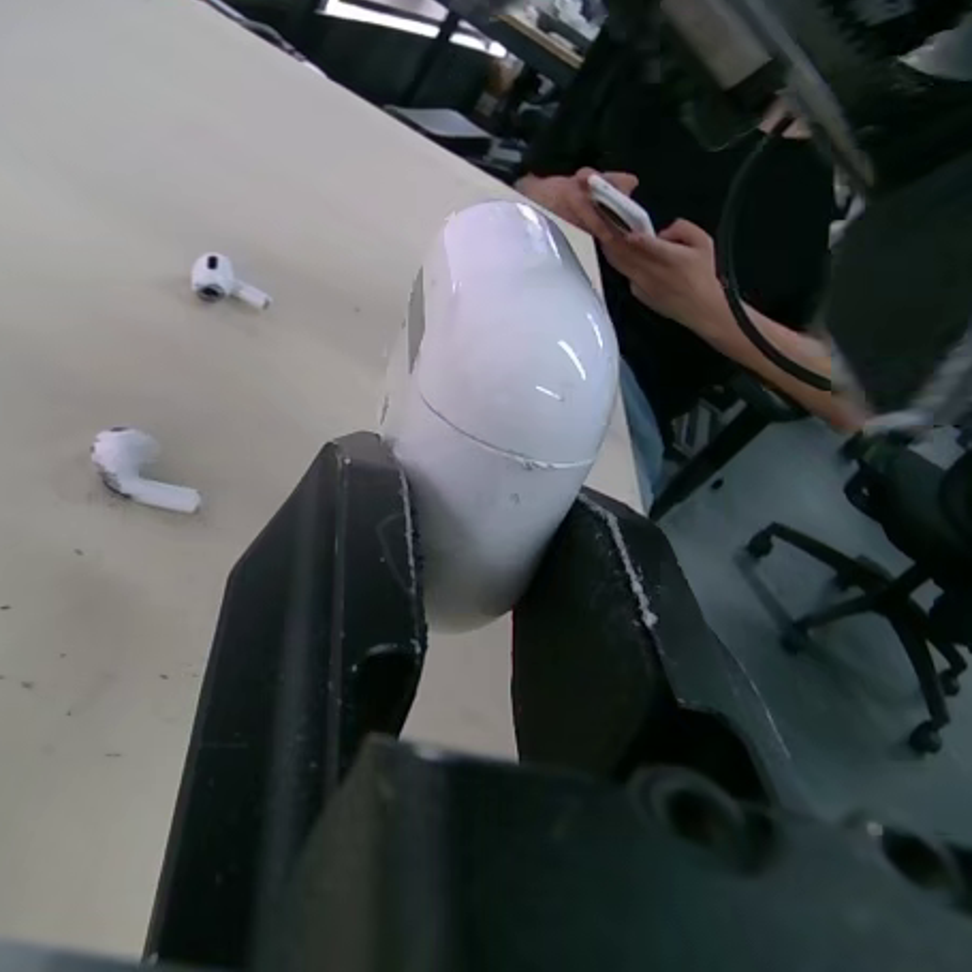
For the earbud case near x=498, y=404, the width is 2.1 centimetres.
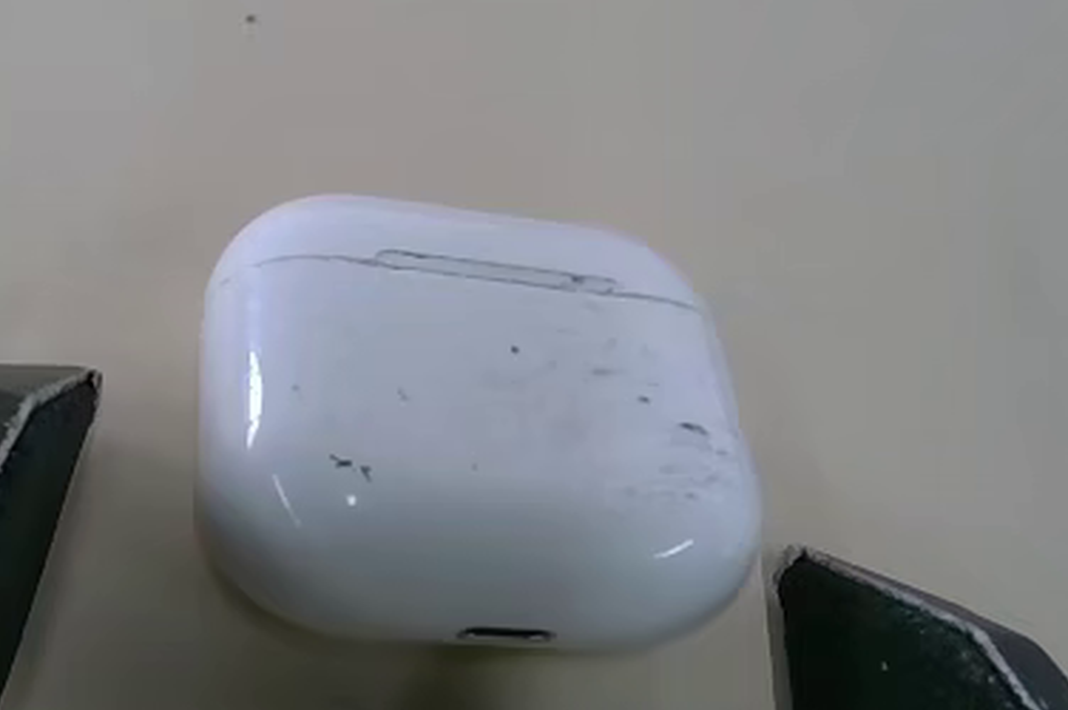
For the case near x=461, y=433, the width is 4.6 centimetres.
